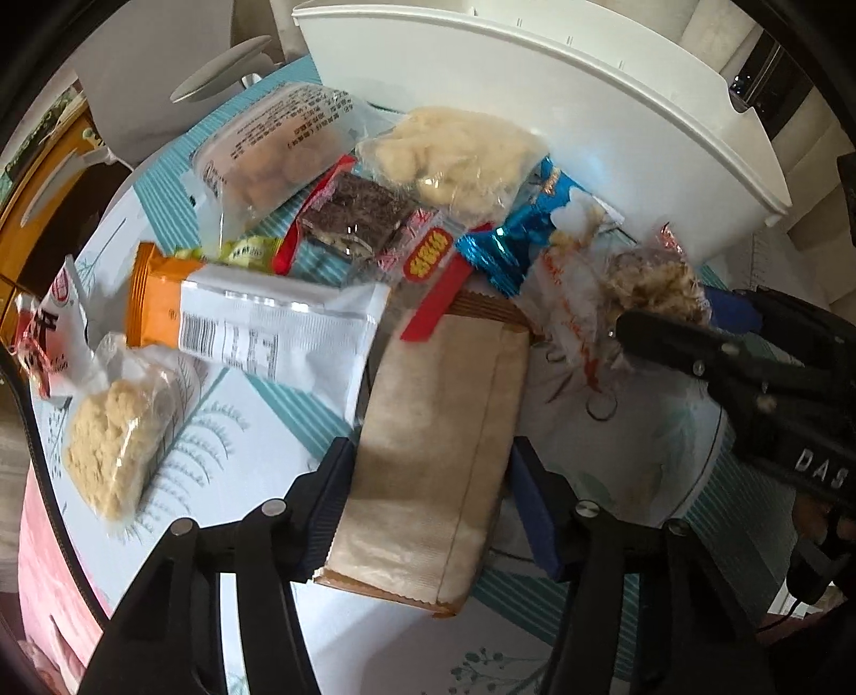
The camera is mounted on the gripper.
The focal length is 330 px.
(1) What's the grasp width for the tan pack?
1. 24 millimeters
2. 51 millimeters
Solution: 2.
